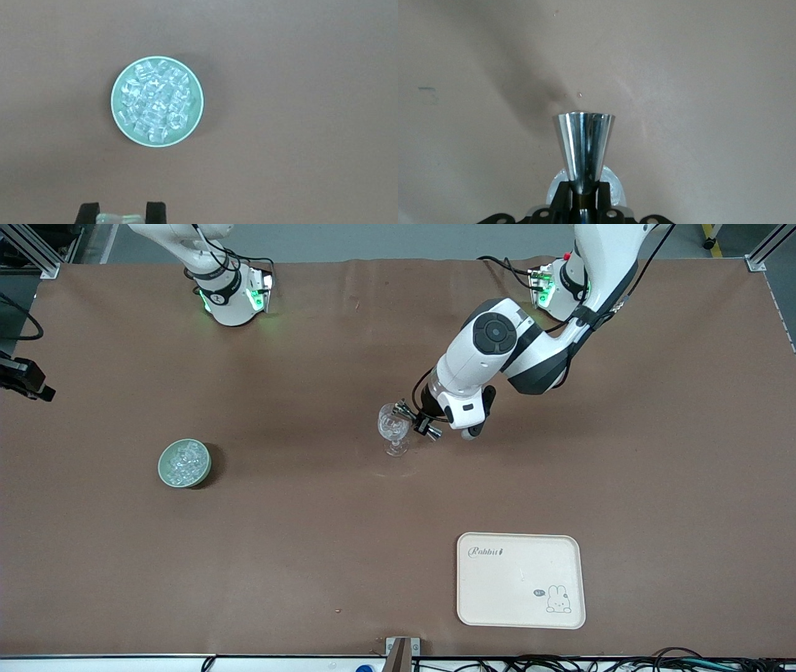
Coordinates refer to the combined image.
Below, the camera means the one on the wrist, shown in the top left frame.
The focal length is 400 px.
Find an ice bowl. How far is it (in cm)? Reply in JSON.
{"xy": [156, 101], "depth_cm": 58.9}
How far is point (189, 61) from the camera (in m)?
0.618
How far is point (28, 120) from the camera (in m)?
0.641
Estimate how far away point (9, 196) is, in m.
0.658
